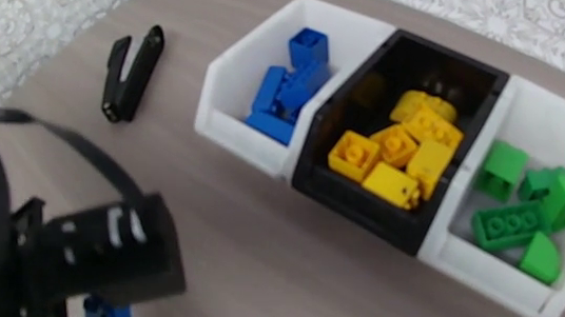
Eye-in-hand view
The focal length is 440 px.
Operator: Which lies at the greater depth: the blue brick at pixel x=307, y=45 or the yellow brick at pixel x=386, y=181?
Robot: The blue brick.
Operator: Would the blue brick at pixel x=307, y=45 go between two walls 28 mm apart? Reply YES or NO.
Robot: NO.
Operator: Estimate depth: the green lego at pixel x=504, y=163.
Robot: 37.1 cm.
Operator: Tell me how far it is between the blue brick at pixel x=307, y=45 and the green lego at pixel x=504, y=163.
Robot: 24.2 cm.
